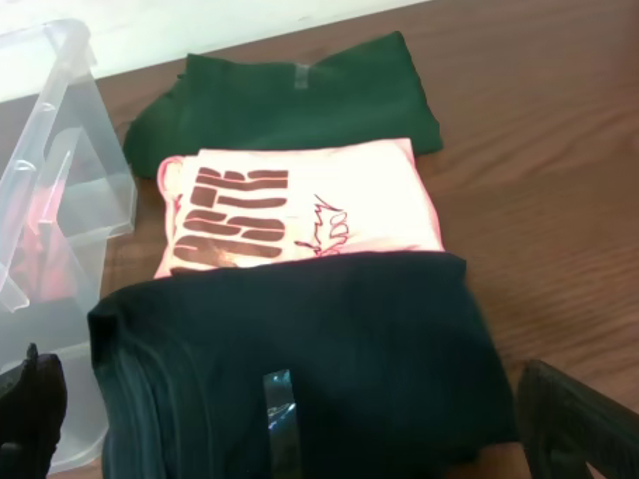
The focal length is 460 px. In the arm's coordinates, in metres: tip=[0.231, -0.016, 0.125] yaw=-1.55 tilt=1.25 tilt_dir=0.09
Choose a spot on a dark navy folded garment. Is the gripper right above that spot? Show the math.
Dark navy folded garment: pixel (308, 357)
Spot straight below the gripper: below the picture
Offset right in the picture ≈ -0.012 m
Offset up in the picture ≈ 0.066 m
Picture right, in the arm's axes = (cos(yaw), sin(yaw)) = (cos(-1.55), sin(-1.55)) = (0.021, -1.000)
Picture up, in the arm's axes = (-sin(yaw), cos(yaw)) = (1.000, 0.021)
Move = offset right * picture right + offset up * picture up = -0.012 * (0.021, -1.000) + 0.066 * (1.000, 0.021) = (0.066, 0.013) m
Goal = tip + move = (0.231, -0.016) + (0.066, 0.013) = (0.297, -0.003) m
Length of the move = sqrt(0.066^2 + 0.013^2) = 0.067 m
Lined up (within 0.02 m)? 0.067 >= 0.02, so no
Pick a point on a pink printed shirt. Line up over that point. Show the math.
Pink printed shirt: pixel (294, 208)
Spot straight below the gripper: below the picture
Offset right in the picture ≈ -0.020 m
Offset up in the picture ≈ 0.180 m
Picture right, in the arm's axes = (cos(yaw), sin(yaw)) = (cos(-1.55), sin(-1.55)) = (0.021, -1.000)
Picture up, in the arm's axes = (-sin(yaw), cos(yaw)) = (1.000, 0.021)
Move = offset right * picture right + offset up * picture up = -0.020 * (0.021, -1.000) + 0.180 * (1.000, 0.021) = (0.180, 0.024) m
Goal = tip + move = (0.231, -0.016) + (0.180, 0.024) = (0.411, 0.008) m
Length of the move = sqrt(0.180^2 + 0.024^2) = 0.182 m
Already lined up (within 0.02 m)? 0.182 >= 0.02, so no
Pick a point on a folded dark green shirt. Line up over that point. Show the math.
Folded dark green shirt: pixel (294, 104)
Spot straight below the gripper: below the picture
Offset right in the picture ≈ -0.021 m
Offset up in the picture ≈ 0.329 m
Picture right, in the arm's axes = (cos(yaw), sin(yaw)) = (cos(-1.55), sin(-1.55)) = (0.021, -1.000)
Picture up, in the arm's axes = (-sin(yaw), cos(yaw)) = (1.000, 0.021)
Move = offset right * picture right + offset up * picture up = -0.021 * (0.021, -1.000) + 0.329 * (1.000, 0.021) = (0.329, 0.028) m
Goal = tip + move = (0.231, -0.016) + (0.329, 0.028) = (0.560, 0.012) m
Length of the move = sqrt(0.329^2 + 0.028^2) = 0.330 m
Already lined up (within 0.02 m)? 0.330 >= 0.02, so no
